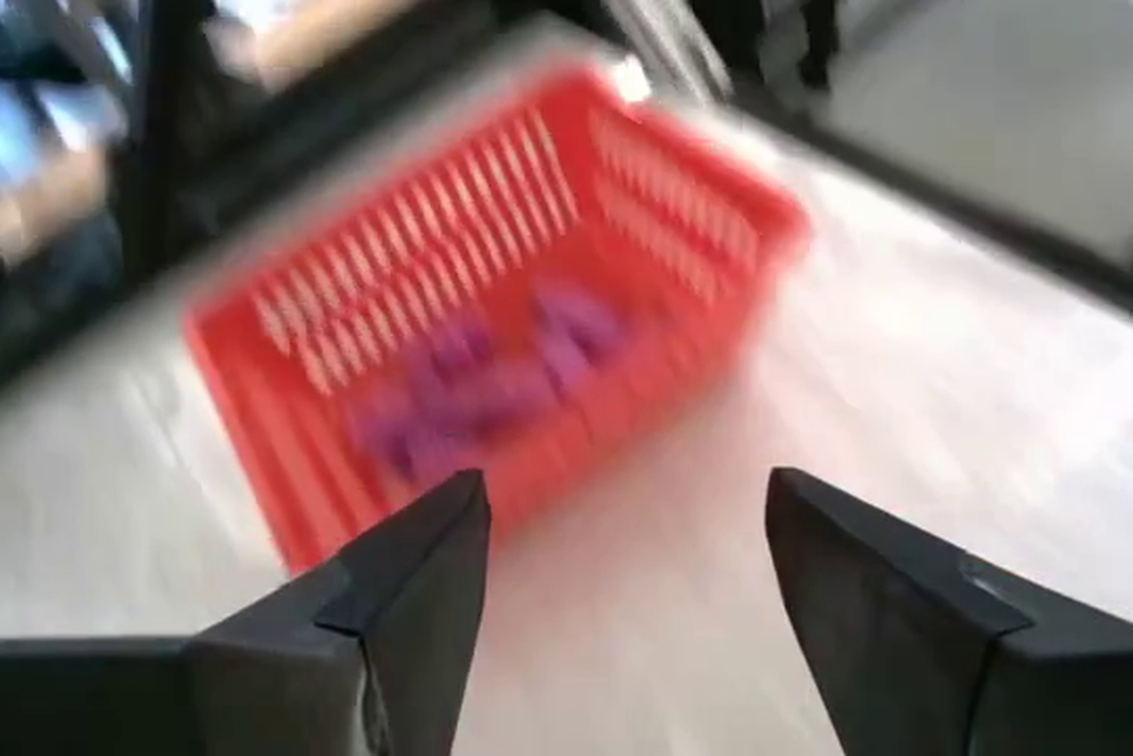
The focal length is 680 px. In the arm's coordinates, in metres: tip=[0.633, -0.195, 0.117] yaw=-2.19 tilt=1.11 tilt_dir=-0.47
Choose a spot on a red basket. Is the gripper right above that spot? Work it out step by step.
Red basket: pixel (685, 190)
Spot straight below the gripper: (705, 685)
Offset right in the image ~ 0.020 m, ignoring height (the point only appears left of the landing spot because of the viewpoint)
Offset up in the image ~ 0.112 m
Image right, in the arm's axes = (cos(yaw), sin(yaw)) = (cos(-2.19), sin(-2.19)) = (-0.580, -0.814)
Image up, in the arm's axes = (-sin(yaw), cos(yaw)) = (0.814, -0.580)
Move = offset right * image right + offset up * image up = 0.020 * (-0.580, -0.814) + 0.112 * (0.814, -0.580) = (0.080, -0.081) m
New position = tip + move = (0.633, -0.195) + (0.080, -0.081) = (0.713, -0.276) m
Distance to move = sqrt(0.080**2 + (-0.081)**2) = 0.114 m
Lined up (within 0.02 m)? 0.114 >= 0.02, so no
